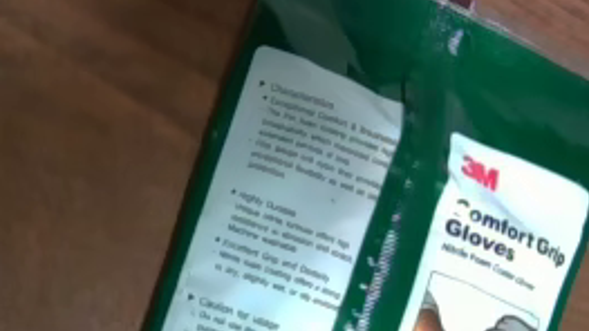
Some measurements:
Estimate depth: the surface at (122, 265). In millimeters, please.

The depth is 212 millimeters.

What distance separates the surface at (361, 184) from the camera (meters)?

It's 0.232 meters away.

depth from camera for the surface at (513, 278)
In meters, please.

0.246 meters.

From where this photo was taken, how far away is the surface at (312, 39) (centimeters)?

Roughly 24.0 centimeters.

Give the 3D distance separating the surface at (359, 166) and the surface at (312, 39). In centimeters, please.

About 4.3 centimeters, straight-line.

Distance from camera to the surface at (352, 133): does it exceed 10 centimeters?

Yes.

